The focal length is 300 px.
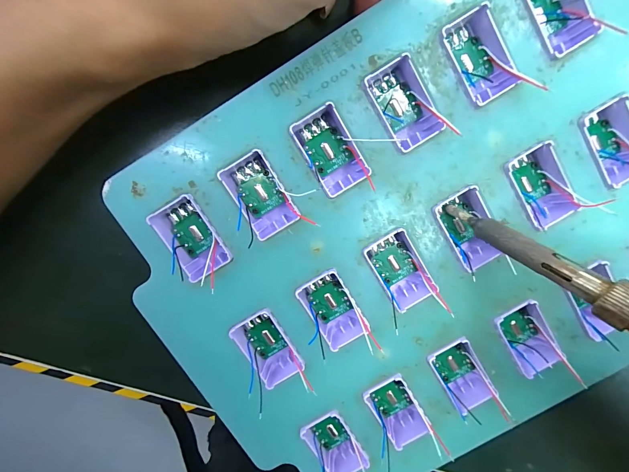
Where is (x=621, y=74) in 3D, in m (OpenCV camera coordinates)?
(0.115, -0.060, 0.112)

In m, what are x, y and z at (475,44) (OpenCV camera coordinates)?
(0.063, -0.075, 0.117)

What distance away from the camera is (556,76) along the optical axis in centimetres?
11.2

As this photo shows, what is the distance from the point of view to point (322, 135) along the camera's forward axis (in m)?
0.120

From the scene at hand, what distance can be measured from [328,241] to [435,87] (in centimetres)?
7.0

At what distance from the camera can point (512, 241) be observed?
0.336ft

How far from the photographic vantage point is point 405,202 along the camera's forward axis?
0.118 m

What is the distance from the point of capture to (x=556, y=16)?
117mm

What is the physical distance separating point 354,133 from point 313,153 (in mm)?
18

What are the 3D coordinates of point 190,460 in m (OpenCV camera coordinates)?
(-0.165, 0.299, 0.399)

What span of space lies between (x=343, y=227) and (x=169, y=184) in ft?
0.227

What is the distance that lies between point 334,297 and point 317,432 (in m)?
0.067

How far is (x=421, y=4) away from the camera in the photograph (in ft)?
0.351

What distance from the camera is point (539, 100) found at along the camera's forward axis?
0.372ft

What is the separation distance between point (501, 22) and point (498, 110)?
3.0cm

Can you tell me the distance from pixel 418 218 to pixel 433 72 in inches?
2.13

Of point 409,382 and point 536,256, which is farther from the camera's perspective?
point 409,382

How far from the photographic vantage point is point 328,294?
0.431ft

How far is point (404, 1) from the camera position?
0.107 m
